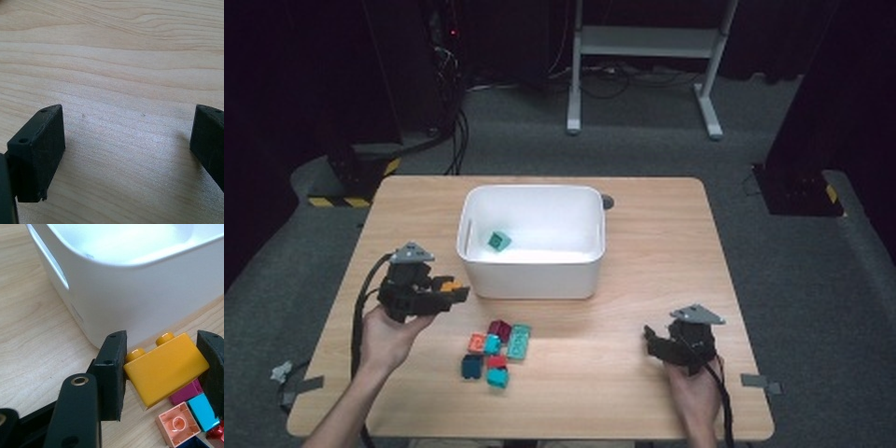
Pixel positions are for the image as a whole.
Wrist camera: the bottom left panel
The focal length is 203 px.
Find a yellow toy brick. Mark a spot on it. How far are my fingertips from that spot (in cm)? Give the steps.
Where the fingertips would meet: at (159, 349), depth ≈ 11.4 cm
Yellow toy brick: at (166, 368), depth ≈ 8.9 cm
Ahead = object depth − fingertip depth = 8.9 − 11.4 = -2.5 cm
Right of the fingertips ≈ 0.1 cm
Down from the fingertips ≈ 0.7 cm
Total distance = √(ahead² + right² + down²) = √((-2.5)² + 0.1² + 0.7²) = 2.6 cm
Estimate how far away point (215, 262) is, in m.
0.166
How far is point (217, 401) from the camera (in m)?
0.081
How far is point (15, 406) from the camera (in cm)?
20.0
